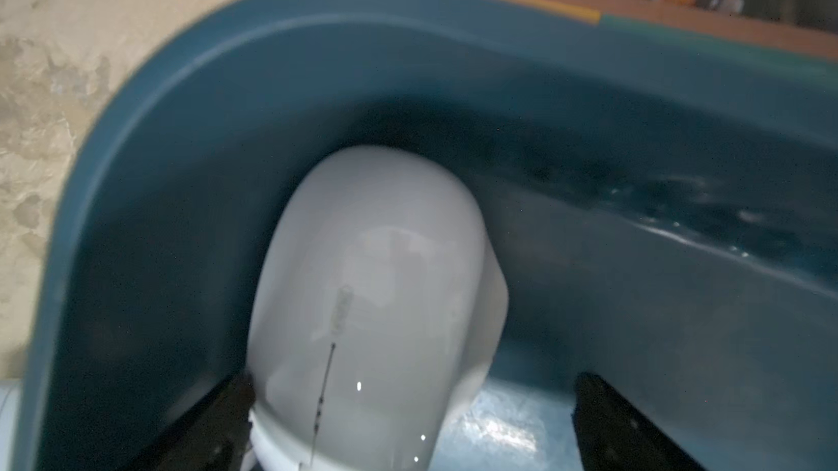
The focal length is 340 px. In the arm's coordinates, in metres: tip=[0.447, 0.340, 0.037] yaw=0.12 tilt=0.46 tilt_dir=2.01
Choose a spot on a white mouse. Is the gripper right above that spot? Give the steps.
White mouse: at (369, 294)
Going straight down, the gripper lands at: (416, 396)
Error right in the image ≈ -0.008 m
Error up in the image ≈ 0.031 m
Image right, in the arm's axes = (cos(yaw), sin(yaw)) = (cos(0.12), sin(0.12)) = (0.993, 0.120)
Image up, in the arm's axes = (-sin(yaw), cos(yaw)) = (-0.120, 0.993)
Move = error right × image right + error up × image up = -0.008 × (0.993, 0.120) + 0.031 × (-0.120, 0.993) = (-0.012, 0.030) m
New position = tip + move = (0.447, 0.340) + (-0.012, 0.030) = (0.435, 0.370) m
Length of the move = √((-0.012)² + 0.030²) = 0.032 m
Lined up (within 0.02 m)? 0.032 ≥ 0.02, so no
